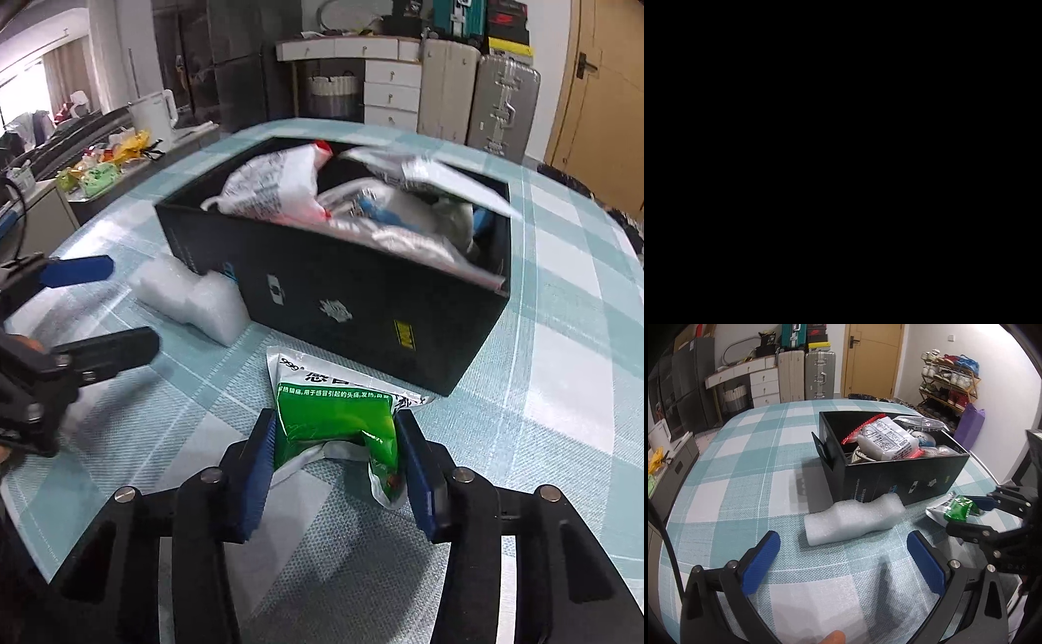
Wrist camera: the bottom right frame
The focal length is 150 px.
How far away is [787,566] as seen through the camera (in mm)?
118

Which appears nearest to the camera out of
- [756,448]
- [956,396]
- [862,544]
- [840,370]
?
[862,544]

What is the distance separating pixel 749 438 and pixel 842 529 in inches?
11.05

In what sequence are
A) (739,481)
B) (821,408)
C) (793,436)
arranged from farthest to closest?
1. (821,408)
2. (793,436)
3. (739,481)

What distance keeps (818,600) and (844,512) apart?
8.0cm

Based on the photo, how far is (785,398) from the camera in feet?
4.629

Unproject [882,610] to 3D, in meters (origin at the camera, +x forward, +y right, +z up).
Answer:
(0.096, 0.033, -0.106)

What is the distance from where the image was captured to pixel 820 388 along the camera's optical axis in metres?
1.432

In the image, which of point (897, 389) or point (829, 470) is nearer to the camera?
point (829, 470)

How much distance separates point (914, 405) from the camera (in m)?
1.792

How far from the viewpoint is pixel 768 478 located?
18.7 centimetres

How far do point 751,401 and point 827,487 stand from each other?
1933mm

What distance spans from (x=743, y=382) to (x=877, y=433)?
207.7cm

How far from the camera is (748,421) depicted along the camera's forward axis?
0.327 meters

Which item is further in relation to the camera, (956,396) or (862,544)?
(956,396)

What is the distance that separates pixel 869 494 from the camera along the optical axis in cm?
13.4

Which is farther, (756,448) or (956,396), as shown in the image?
(956,396)

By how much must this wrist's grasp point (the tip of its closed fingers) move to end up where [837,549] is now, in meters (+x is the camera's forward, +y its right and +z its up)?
(0.005, -0.006, -0.023)

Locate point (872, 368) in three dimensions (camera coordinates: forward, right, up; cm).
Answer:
(172.6, 41.9, 179.3)

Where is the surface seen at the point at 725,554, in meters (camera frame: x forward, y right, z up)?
(0.110, -0.123, -0.070)

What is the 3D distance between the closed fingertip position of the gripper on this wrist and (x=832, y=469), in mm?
54

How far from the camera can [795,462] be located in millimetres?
215

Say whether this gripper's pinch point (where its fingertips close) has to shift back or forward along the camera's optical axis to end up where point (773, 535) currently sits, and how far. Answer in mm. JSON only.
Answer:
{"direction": "back", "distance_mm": 30}

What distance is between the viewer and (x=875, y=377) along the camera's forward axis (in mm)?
1833

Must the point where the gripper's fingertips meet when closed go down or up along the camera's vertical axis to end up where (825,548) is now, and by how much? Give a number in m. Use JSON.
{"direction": "down", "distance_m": 0.022}

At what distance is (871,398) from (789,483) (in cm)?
122.5
